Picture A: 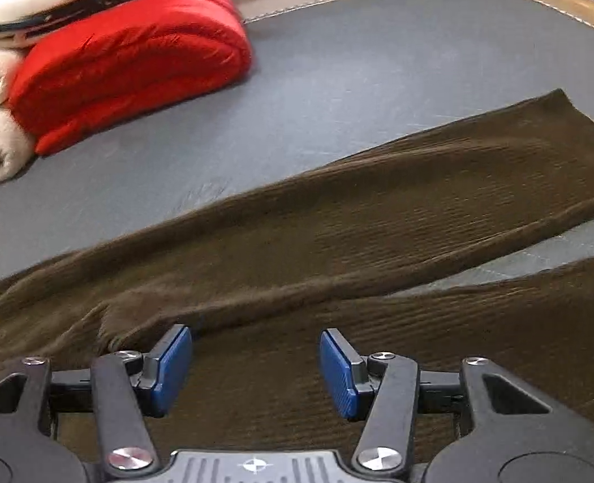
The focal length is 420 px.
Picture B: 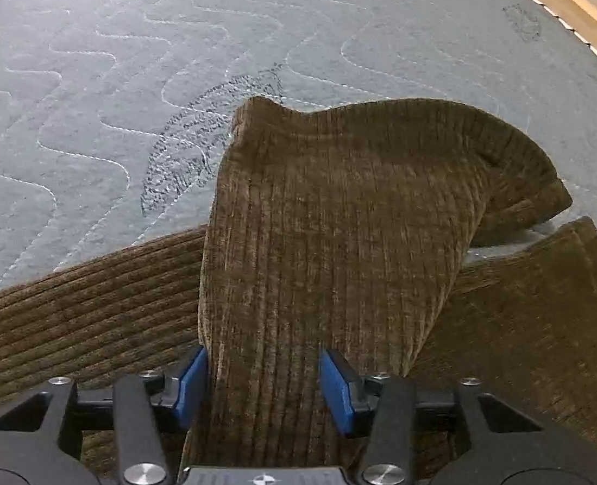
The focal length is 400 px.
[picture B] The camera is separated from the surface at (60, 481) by 5 cm.
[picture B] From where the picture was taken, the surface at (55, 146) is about 27 cm away.
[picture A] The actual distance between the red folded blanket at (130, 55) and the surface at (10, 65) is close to 38 cm.
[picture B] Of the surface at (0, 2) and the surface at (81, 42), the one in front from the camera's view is the surface at (81, 42).
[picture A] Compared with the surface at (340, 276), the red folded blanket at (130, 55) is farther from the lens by 42 cm.
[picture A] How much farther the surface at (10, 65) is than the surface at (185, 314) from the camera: 46 cm.
